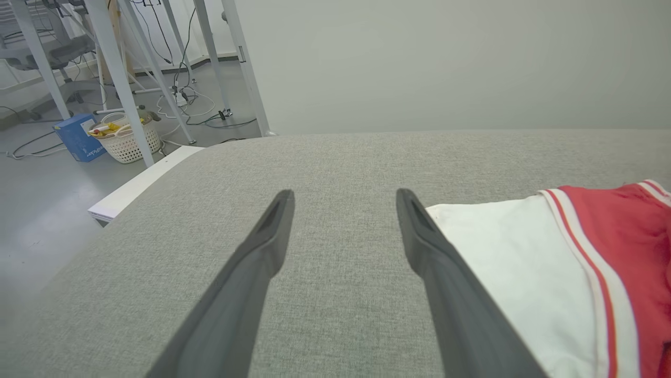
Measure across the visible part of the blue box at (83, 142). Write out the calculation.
True span: about 19.9 cm
Edge pixels: (71, 118), (92, 159)
Apparent span = sqrt((92 - 71)^2 + (159 - 118)^2) = 46 px
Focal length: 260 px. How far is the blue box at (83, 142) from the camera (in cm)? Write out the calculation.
Depth = focal length * true span / apparent span = 260 * 19.9 / 46 = 112.5 cm
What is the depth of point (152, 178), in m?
0.695
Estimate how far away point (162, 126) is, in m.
1.406
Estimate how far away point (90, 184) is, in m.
1.031
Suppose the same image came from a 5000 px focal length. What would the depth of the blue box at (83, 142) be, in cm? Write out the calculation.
Depth = focal length * true span / apparent span = 5000 * 19.9 / 46 = 2163.0 cm
